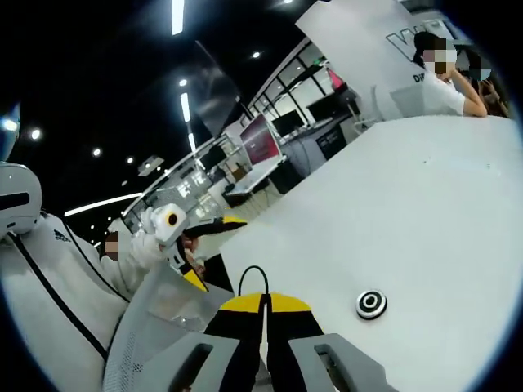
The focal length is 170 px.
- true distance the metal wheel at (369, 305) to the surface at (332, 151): 88.1 inches.
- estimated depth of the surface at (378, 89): 52.8 inches.
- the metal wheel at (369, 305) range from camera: 6.3 inches.
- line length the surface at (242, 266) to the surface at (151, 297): 10.0 inches.
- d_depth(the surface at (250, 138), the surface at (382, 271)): 27.3 inches.
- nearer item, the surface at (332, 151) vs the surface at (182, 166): The surface at (332, 151).
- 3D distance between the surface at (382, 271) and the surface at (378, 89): 87.0 inches.
